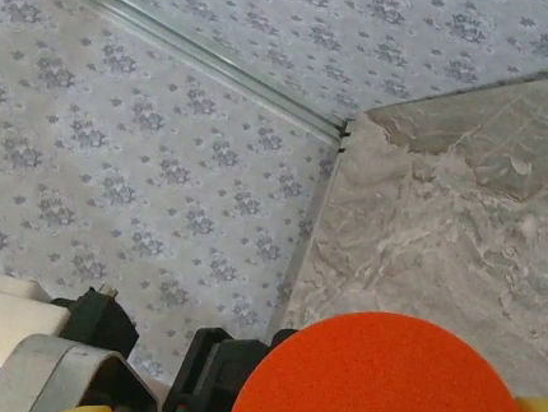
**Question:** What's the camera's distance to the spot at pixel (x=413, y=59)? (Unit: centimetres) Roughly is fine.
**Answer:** 61 cm

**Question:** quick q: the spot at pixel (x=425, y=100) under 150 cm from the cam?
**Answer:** Yes

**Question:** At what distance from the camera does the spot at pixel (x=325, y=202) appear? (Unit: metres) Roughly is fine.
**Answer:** 0.81 m

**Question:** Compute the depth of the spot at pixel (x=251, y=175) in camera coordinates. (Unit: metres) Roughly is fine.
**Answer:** 0.83 m

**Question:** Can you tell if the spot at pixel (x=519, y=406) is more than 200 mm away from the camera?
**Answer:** No

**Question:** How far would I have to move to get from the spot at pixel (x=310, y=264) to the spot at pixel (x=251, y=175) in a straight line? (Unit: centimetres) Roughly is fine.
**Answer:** 18 cm

